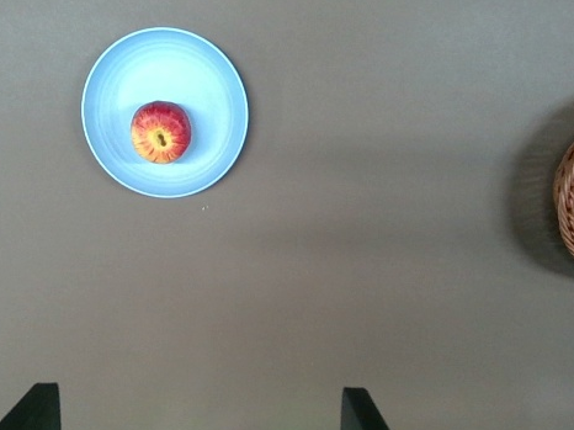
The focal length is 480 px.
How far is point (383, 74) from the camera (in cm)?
58.2
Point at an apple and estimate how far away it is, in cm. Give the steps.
Location: (160, 129)
Endpoints: (160, 101), (160, 163)
Size in the image = 163 − 101 = 62 px
Physical size ≈ 6.9 cm
Depth = focal length × physical size ÷ size in the image = 480 × 6.9 ÷ 62 = 53.4 cm
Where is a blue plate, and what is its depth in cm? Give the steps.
Location: (155, 63)
Endpoints: (165, 28), (165, 196)
Size in the image = 196 − 28 = 168 px
Physical size ≈ 19.8 cm
Depth = focal length × physical size ÷ size in the image = 480 × 19.8 ÷ 168 = 56.6 cm
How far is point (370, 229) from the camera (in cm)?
63.9
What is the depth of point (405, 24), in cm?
56.6
